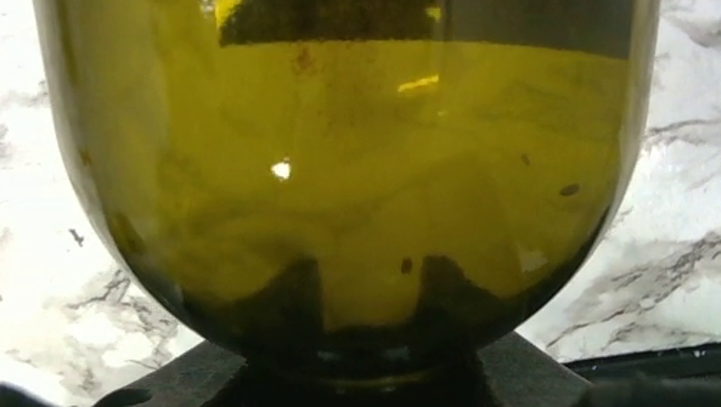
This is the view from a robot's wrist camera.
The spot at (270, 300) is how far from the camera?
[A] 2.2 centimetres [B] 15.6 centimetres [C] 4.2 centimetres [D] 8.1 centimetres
D
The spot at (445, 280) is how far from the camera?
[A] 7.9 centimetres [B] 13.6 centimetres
A
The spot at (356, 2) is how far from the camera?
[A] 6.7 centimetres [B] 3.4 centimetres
A
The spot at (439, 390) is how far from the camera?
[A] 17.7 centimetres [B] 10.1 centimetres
B
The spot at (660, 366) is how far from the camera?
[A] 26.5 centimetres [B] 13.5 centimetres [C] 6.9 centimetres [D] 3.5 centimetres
A
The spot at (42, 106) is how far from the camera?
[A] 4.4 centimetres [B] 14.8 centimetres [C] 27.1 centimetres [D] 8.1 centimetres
C
